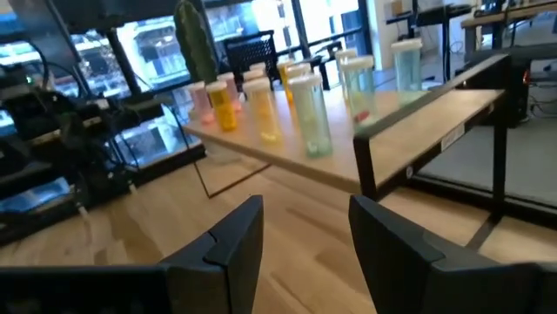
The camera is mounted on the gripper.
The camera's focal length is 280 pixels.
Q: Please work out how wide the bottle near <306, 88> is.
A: Approx. 0.023m.
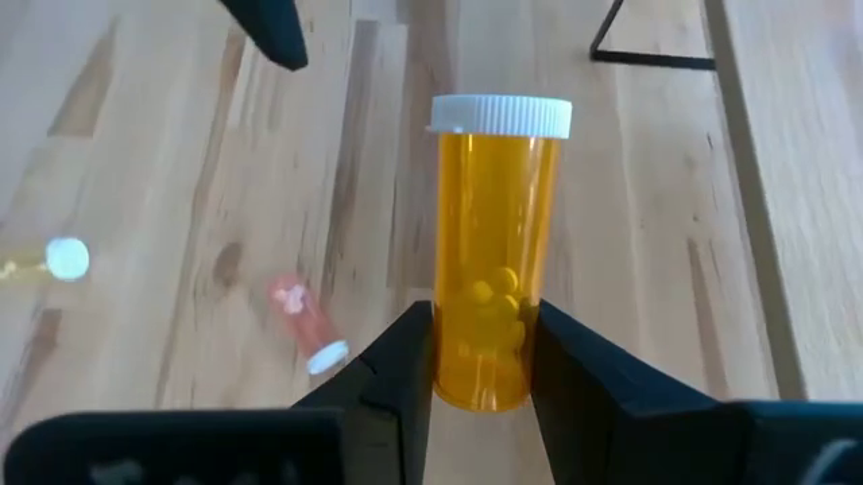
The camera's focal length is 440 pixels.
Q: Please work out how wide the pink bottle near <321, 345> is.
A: Approx. 0.025m.
